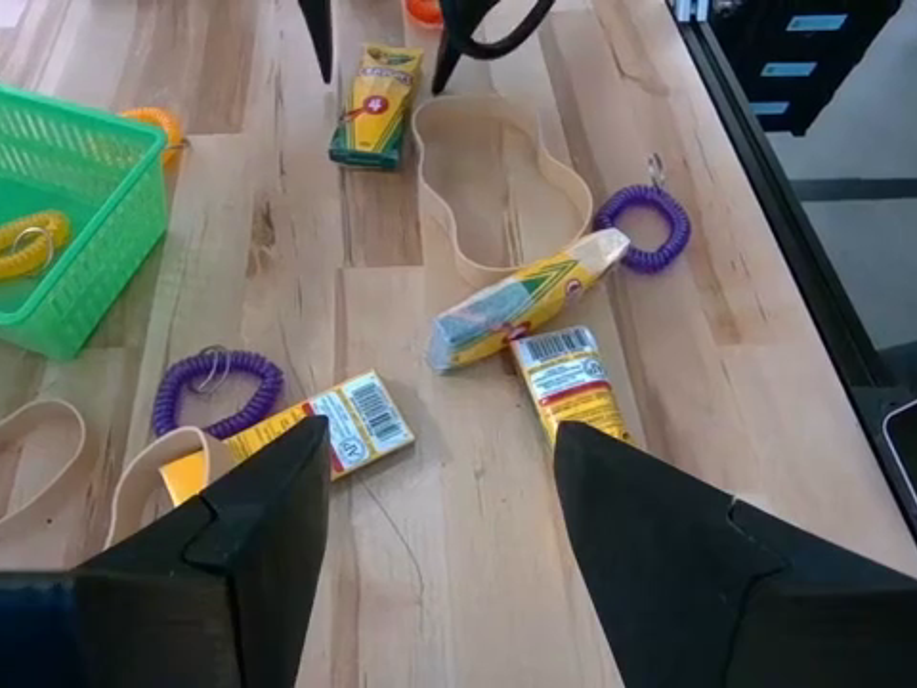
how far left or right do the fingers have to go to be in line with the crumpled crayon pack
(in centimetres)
Something like 4.6 cm right.
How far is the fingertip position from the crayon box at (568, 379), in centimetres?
I'd put it at 15.8 cm.
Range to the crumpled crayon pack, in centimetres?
About 25.8 cm from the camera.
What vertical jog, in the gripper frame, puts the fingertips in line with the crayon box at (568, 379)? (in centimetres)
Shift 4.3 cm down.
